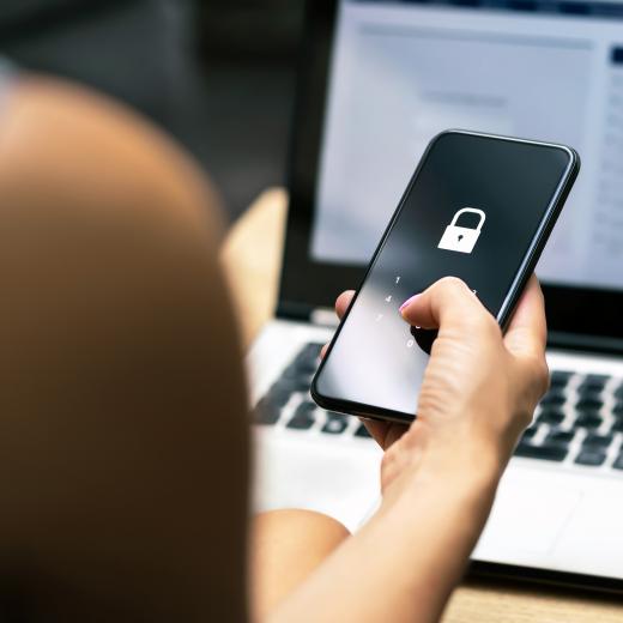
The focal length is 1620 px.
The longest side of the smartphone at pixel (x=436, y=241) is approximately 14.8 centimetres.
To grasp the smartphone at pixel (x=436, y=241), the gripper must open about 6.7 centimetres.
